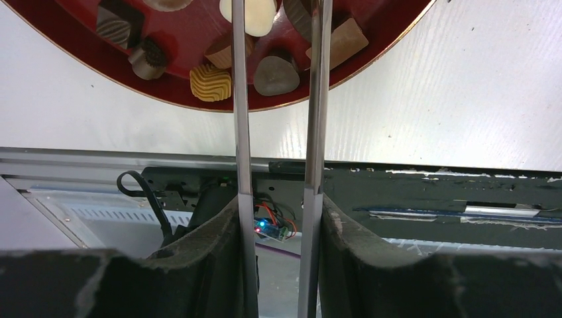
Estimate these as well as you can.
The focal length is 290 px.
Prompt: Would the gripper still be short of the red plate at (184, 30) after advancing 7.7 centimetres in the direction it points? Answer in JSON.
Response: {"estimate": true}

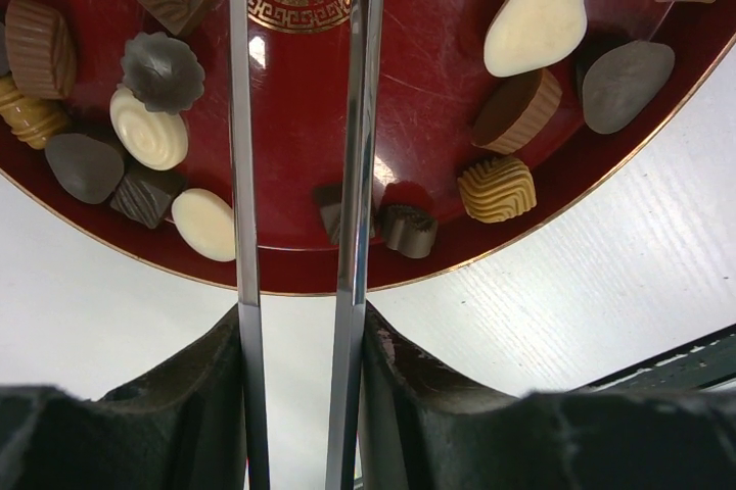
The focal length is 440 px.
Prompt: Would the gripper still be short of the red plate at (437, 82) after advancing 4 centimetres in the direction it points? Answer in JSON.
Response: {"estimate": true}

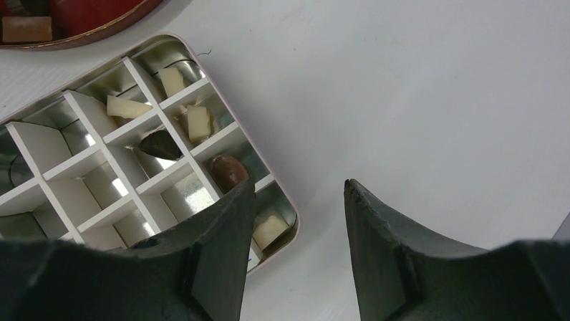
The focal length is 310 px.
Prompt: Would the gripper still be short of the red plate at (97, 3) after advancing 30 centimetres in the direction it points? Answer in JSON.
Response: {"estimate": false}

